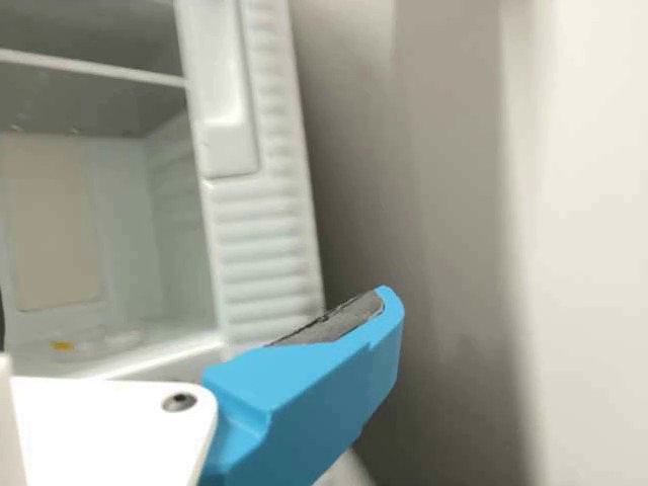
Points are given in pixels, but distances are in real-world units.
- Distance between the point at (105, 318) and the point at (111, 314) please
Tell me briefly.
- Looks like 10 millimetres.
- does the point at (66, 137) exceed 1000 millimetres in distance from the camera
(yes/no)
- no
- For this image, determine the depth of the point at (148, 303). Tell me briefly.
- Maybe 695 millimetres.
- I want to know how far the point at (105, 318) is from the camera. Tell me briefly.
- About 658 millimetres from the camera.
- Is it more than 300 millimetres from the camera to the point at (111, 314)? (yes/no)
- yes
